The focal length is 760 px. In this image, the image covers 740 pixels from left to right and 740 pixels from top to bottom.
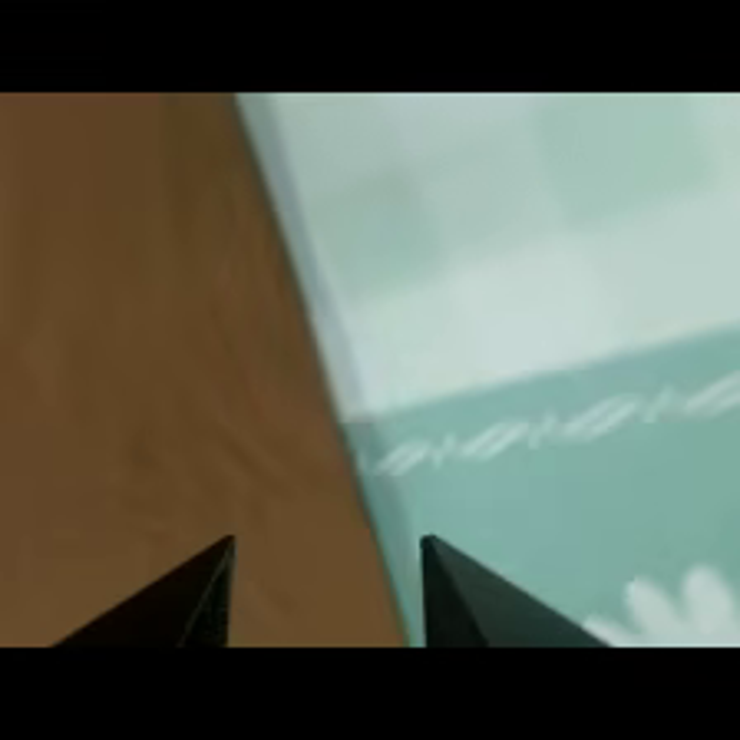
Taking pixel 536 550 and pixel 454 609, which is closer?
pixel 454 609

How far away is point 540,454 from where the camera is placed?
247 mm

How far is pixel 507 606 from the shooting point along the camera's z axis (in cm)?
15.0

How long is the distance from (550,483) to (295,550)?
0.350 ft

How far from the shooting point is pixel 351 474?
0.283 m

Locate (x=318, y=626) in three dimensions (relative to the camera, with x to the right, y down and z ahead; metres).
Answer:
(-0.001, 0.088, 0.309)

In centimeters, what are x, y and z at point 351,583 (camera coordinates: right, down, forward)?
(1.2, 6.7, 29.7)

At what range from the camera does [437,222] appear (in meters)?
0.243

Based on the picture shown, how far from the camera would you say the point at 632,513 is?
0.779 ft

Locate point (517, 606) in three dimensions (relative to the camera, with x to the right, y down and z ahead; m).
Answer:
(0.039, 0.039, 0.150)

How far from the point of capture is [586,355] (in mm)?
231

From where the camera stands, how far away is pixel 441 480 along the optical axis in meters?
0.267

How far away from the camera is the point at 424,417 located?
264mm

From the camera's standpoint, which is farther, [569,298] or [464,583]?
[569,298]

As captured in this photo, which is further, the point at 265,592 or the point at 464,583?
the point at 265,592

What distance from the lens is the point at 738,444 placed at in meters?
0.218

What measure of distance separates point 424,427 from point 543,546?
5.6 cm

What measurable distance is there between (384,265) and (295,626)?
6.05 inches

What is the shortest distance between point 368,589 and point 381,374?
8.6 cm

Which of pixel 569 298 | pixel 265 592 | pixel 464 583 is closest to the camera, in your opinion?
pixel 464 583

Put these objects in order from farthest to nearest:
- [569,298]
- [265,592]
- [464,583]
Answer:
[265,592] > [569,298] > [464,583]

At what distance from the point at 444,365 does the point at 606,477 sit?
6.3 centimetres
